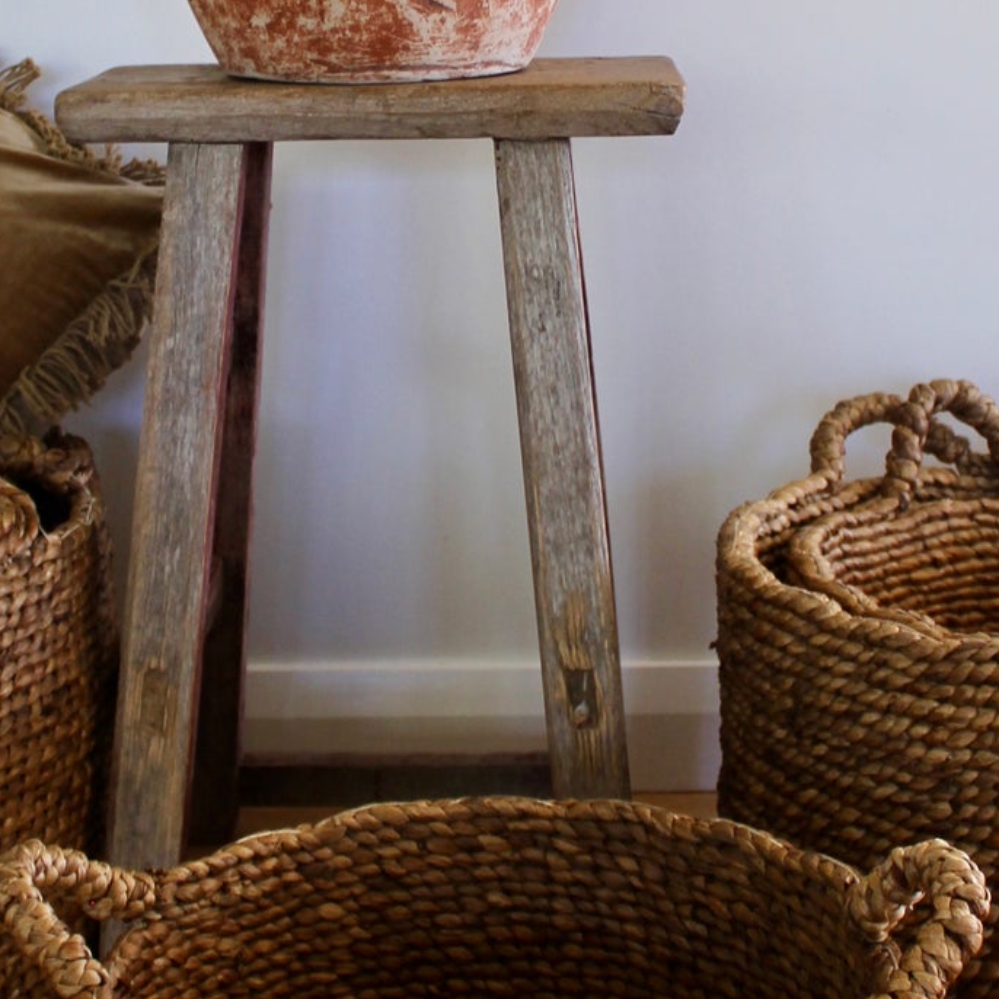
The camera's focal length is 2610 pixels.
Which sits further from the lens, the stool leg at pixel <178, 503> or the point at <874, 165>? The point at <874, 165>
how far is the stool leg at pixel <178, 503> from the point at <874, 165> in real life 59.4 cm
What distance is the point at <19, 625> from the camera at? 155.1 cm
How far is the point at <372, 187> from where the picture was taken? 190.4 cm
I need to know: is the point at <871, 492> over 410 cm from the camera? Nope
